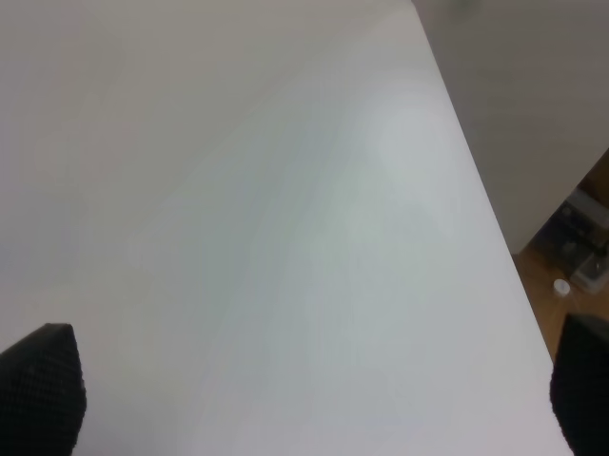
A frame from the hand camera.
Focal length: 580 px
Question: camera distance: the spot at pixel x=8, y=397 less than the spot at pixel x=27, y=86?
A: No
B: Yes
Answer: B

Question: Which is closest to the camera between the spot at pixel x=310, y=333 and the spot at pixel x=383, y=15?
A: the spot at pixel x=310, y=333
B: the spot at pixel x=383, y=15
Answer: A

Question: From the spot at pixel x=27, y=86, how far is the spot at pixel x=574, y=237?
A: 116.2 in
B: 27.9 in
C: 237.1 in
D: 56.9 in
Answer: D

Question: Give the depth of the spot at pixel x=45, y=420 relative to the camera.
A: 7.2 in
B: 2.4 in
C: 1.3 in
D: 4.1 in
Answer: D

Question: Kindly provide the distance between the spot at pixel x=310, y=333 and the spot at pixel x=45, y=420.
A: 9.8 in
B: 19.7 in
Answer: A

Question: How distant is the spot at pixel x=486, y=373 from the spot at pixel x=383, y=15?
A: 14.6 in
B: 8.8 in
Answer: A

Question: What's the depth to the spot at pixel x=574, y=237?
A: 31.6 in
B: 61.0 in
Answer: B

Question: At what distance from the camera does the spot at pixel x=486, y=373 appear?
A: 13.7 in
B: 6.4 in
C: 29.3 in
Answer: A

